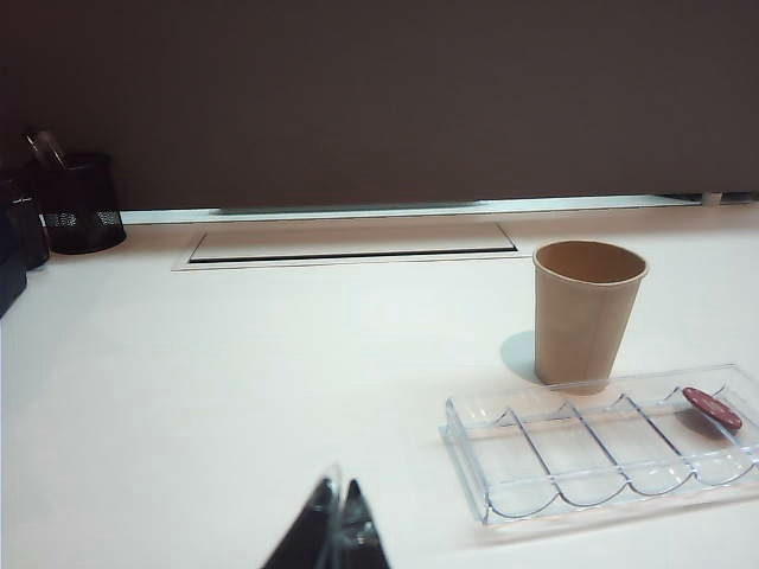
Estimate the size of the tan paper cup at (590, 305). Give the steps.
True size ~ 9.9 cm
Opposite edges: (590, 242), (591, 379)
Size in the image = sqrt((591 - 590)**2 + (379 - 242)**2) = 137 px
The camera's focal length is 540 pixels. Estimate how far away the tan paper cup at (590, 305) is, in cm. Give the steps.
Depth = focal length * true size / size in the image = 540 * 9.9 / 137 = 39.0 cm
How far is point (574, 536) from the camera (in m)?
0.277
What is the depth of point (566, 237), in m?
0.653
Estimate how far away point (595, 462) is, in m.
0.322
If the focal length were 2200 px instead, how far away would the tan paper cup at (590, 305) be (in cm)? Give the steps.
Depth = focal length * true size / size in the image = 2200 * 9.9 / 137 = 159.0 cm
